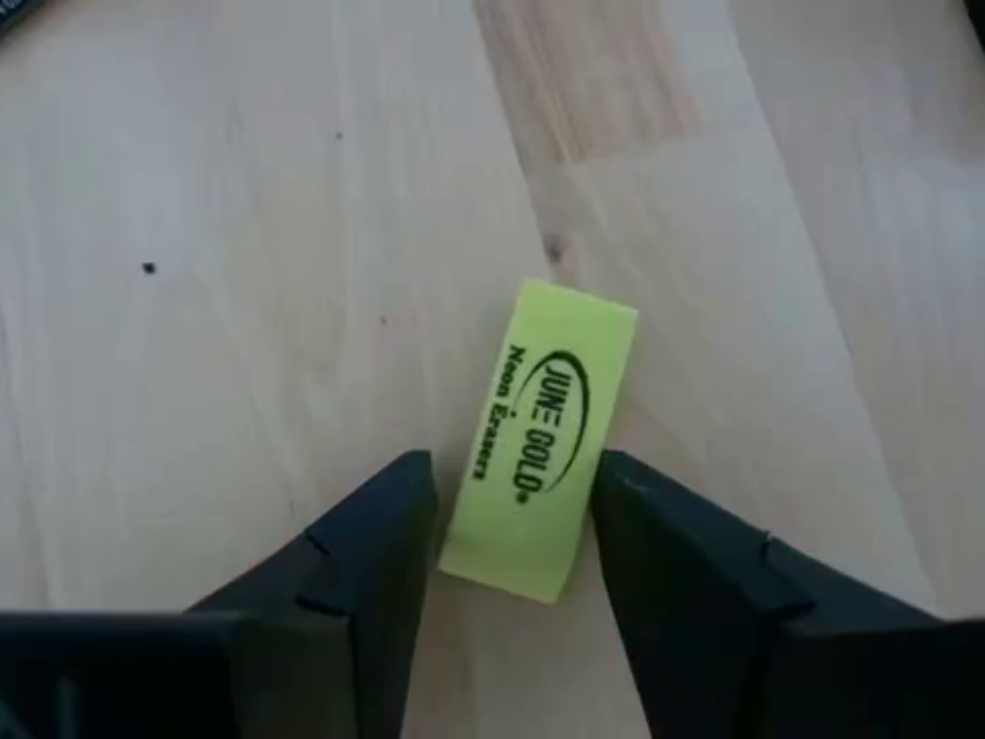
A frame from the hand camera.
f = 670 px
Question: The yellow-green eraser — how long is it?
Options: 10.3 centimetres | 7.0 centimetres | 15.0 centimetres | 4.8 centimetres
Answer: 4.8 centimetres

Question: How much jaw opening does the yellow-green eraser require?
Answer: 2.0 centimetres

